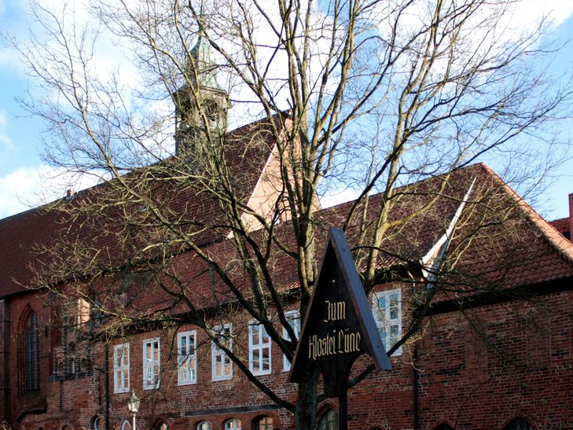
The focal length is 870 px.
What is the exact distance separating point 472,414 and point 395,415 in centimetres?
220

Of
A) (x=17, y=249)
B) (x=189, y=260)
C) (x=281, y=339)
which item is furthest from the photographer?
(x=17, y=249)

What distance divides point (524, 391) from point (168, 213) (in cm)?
896

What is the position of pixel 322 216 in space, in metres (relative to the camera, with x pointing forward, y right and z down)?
(16.63, 0.69, 0.03)

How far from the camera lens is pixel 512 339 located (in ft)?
64.2

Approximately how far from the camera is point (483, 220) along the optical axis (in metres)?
15.2

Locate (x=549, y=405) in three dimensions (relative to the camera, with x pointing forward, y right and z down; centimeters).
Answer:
(1864, 565, 408)

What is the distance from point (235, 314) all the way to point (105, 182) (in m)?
4.12

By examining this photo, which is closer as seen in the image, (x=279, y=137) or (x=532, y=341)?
(x=279, y=137)

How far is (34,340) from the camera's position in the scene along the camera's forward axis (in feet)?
132

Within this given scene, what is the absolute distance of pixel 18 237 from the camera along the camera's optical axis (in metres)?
44.8

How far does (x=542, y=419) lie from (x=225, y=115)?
31.1 ft

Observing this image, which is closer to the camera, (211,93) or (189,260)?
(211,93)

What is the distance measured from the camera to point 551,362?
1890cm

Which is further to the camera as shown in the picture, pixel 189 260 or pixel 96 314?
pixel 189 260

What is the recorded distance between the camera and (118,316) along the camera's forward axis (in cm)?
1517

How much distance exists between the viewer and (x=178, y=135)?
1531 centimetres

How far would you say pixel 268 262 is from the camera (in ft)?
57.7

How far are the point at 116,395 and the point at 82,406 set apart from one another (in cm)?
274

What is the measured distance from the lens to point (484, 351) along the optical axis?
20.0m

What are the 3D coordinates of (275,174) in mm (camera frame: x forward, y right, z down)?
(16090, -202, -737)

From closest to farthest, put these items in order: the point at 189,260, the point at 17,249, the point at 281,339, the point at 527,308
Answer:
1. the point at 281,339
2. the point at 527,308
3. the point at 189,260
4. the point at 17,249

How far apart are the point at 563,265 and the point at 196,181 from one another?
29.9 ft
